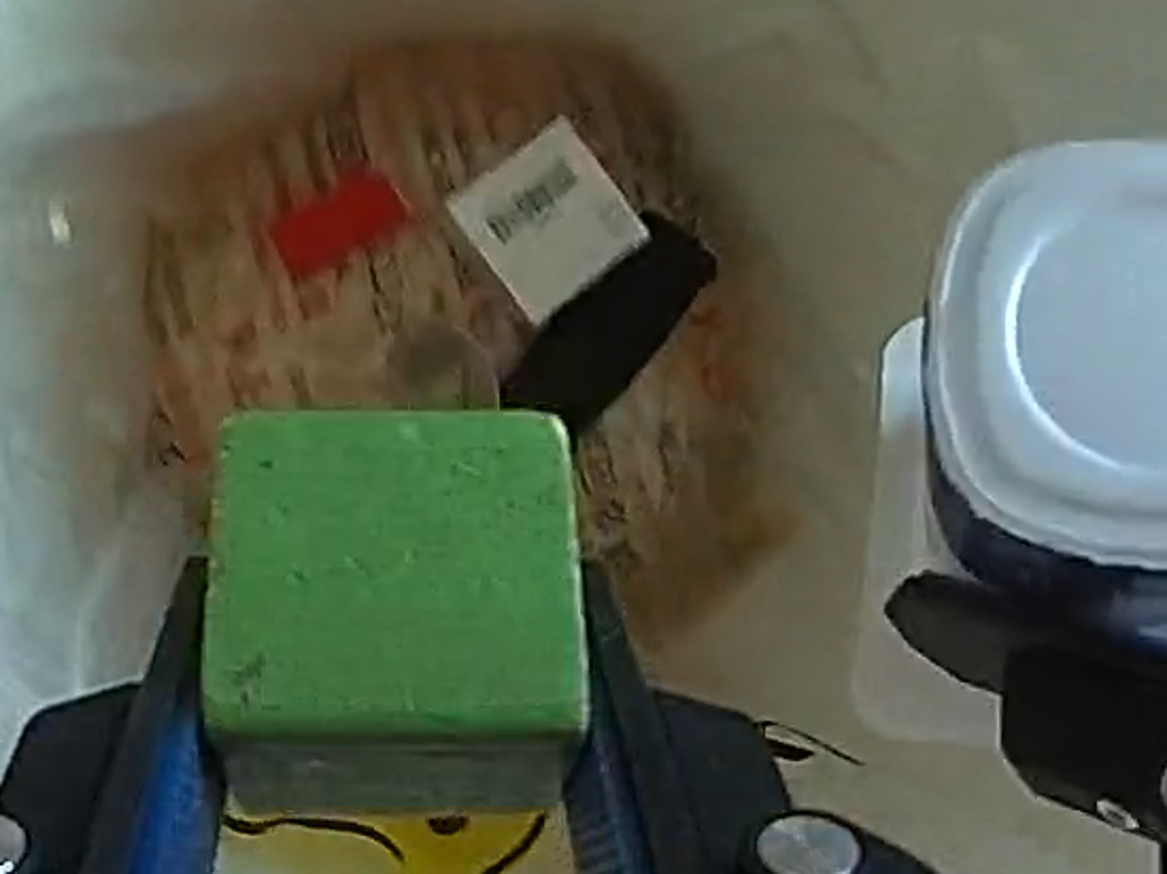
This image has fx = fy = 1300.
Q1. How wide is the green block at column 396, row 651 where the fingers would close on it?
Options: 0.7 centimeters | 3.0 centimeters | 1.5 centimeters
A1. 3.0 centimeters

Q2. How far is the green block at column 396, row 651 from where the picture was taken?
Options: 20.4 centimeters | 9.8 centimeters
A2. 9.8 centimeters

